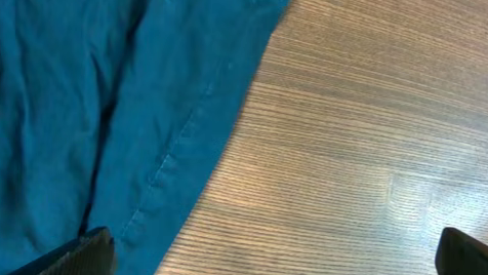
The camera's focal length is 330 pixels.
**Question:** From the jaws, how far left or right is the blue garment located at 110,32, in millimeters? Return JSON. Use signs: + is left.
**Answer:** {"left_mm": 89}

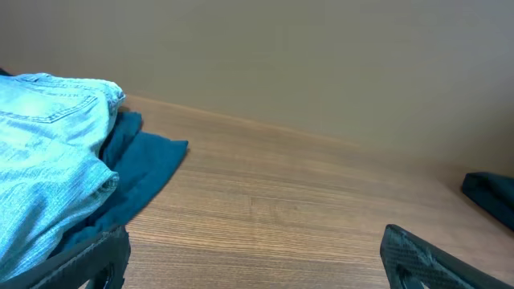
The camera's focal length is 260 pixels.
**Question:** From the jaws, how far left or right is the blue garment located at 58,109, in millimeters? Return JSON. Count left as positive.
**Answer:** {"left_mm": 261}

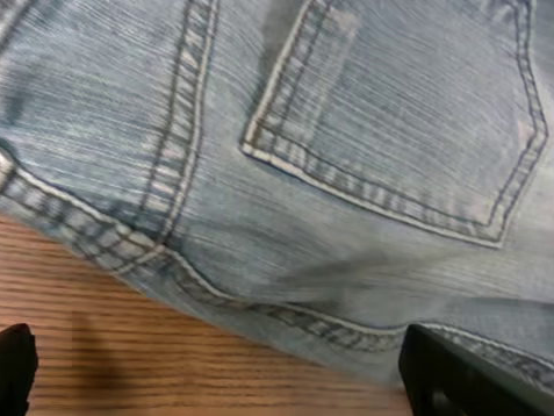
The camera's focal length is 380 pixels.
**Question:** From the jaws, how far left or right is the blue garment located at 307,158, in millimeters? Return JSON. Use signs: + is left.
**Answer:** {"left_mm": -36}

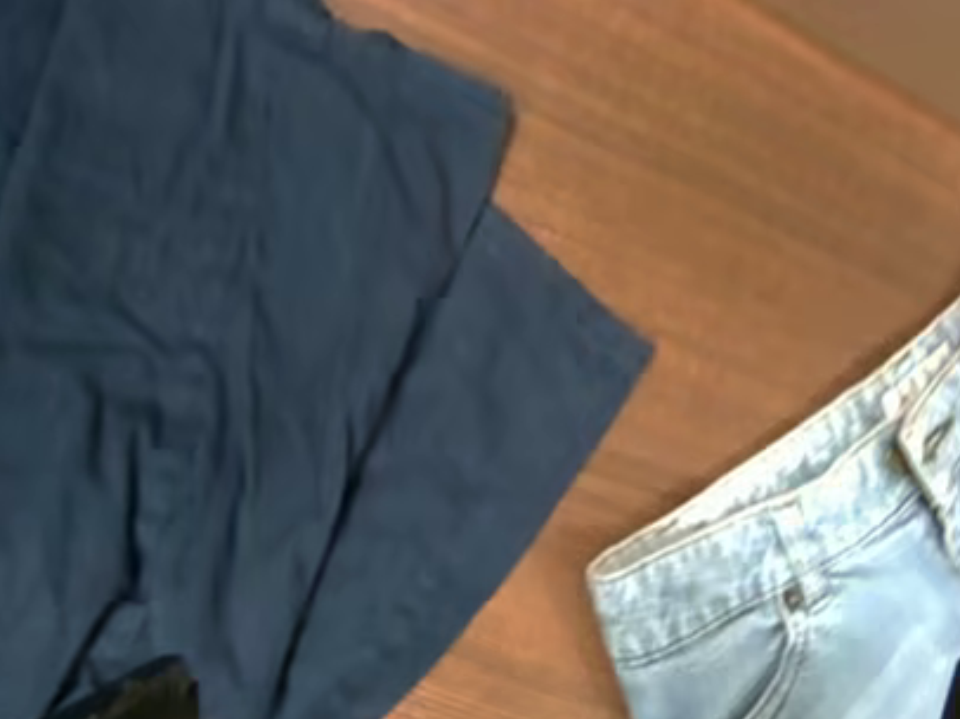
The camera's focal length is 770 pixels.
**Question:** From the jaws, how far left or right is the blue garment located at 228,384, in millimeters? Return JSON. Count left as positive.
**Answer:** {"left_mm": 124}

